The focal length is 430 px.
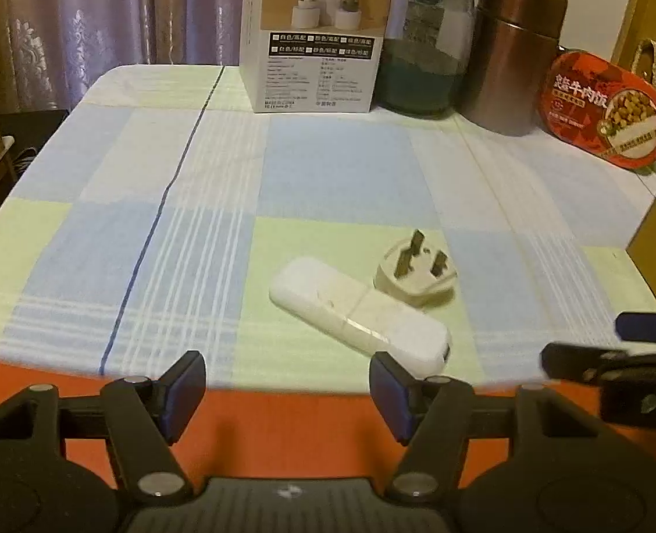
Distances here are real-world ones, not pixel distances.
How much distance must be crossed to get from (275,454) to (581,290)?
0.275 meters

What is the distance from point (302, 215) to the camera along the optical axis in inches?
13.14

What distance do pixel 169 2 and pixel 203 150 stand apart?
102.9cm

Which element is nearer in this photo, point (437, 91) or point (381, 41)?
point (381, 41)

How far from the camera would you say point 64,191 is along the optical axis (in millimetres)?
312

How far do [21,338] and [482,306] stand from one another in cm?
30.6

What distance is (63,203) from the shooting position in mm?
302

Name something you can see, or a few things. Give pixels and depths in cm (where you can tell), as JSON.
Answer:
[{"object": "green glass jar", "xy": [428, 48]}, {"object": "white three-pin plug", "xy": [415, 276], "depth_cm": 27.7}, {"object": "checked cloth", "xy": [161, 210], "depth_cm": 31.4}, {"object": "white product carton", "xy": [315, 24], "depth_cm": 38.3}, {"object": "copper-brown canister", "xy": [513, 53], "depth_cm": 43.8}, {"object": "table", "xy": [289, 426], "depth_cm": 21.6}]

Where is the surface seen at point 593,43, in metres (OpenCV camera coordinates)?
(0.479, -0.382, 0.589)

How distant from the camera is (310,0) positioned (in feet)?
1.191

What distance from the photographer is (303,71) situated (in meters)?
0.418

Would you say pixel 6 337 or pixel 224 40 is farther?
pixel 224 40

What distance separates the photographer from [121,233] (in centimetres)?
29.0

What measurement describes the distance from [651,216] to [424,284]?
26.6 cm

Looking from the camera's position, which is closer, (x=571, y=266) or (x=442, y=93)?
(x=571, y=266)

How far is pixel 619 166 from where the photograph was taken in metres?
0.511

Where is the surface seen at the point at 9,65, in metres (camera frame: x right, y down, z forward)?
(-1.119, -0.716, 1.116)

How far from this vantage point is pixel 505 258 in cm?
33.3
